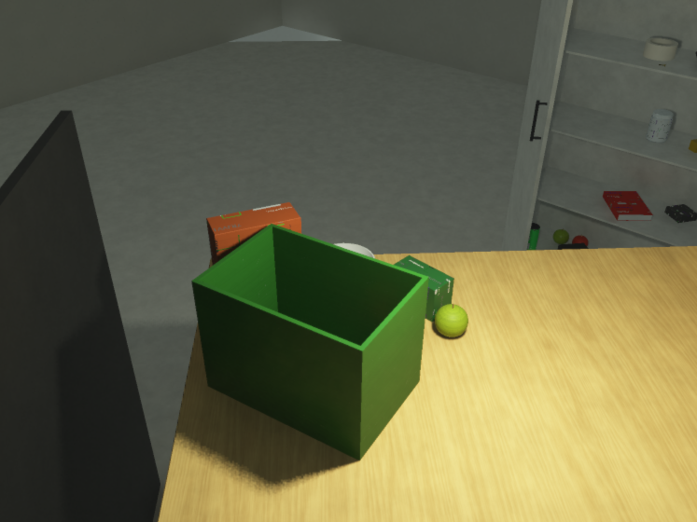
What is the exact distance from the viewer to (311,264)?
1.145 metres

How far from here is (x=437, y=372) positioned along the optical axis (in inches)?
46.15

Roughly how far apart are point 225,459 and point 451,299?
1.744 ft

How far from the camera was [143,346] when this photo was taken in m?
2.370

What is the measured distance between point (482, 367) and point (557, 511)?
0.297 metres

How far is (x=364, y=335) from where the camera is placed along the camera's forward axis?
1.160 m

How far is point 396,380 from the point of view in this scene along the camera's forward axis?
41.11 inches

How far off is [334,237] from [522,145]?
900mm

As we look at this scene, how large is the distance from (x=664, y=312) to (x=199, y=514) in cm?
94.3

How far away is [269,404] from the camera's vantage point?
3.503 ft

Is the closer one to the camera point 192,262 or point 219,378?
point 219,378

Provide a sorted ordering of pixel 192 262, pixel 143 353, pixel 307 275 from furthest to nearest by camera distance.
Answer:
pixel 192 262 > pixel 143 353 > pixel 307 275

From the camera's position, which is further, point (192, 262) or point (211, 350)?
point (192, 262)

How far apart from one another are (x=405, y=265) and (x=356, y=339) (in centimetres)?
21.1

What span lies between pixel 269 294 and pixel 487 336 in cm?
41.2

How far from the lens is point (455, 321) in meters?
1.215

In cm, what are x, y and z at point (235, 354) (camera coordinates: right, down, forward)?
(-17.6, 14.6, 105.1)

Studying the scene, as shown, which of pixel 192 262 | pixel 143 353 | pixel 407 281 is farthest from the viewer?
pixel 192 262

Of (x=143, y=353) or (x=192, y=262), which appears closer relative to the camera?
(x=143, y=353)

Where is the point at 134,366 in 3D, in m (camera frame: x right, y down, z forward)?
(-0.725, 0.359, 2.283)

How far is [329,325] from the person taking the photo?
47.09 inches

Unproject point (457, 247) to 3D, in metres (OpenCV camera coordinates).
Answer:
(0.472, -0.058, 2.915)

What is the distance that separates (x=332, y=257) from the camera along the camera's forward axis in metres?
1.110
